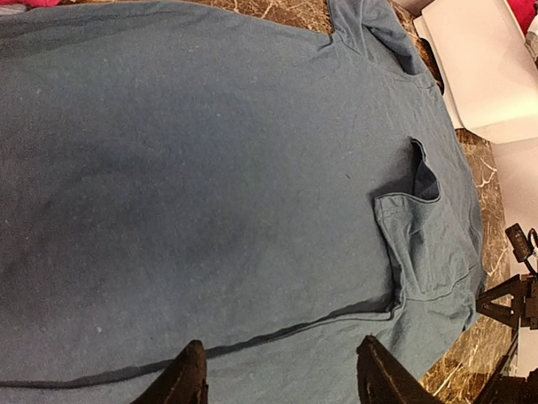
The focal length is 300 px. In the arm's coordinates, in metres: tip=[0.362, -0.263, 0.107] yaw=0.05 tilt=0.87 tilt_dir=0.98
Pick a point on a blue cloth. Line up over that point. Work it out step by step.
Blue cloth: pixel (222, 155)
Where the gripper would land: (194, 316)
Gap right in the picture ≈ 0.016 m
Gap up in the picture ≈ 0.100 m
Picture right, in the arm's axes = (cos(yaw), sin(yaw)) = (cos(0.05), sin(0.05)) = (0.999, 0.050)
Picture up, in the arm's axes = (-sin(yaw), cos(yaw)) = (-0.050, 0.999)
Move = gap right × picture right + gap up × picture up = 0.016 × (0.999, 0.050) + 0.100 × (-0.050, 0.999) = (0.011, 0.101) m
New position = tip + move = (0.362, -0.263) + (0.011, 0.101) = (0.373, -0.162) m
Distance to move = √(0.011² + 0.101²) = 0.102 m
Already lined up (within 0.02 m)? 0.102 ≥ 0.02, so no
